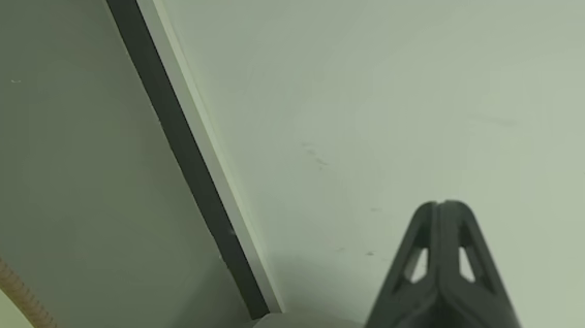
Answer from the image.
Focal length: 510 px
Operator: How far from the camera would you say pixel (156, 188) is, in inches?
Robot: 30.6
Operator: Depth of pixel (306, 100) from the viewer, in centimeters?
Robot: 68.7
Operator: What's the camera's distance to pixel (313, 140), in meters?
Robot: 0.715
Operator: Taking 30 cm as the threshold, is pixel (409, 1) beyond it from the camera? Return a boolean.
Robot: True
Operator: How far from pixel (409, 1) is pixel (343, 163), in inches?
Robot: 9.6
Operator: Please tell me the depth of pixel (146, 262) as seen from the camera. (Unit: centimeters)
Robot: 75.0
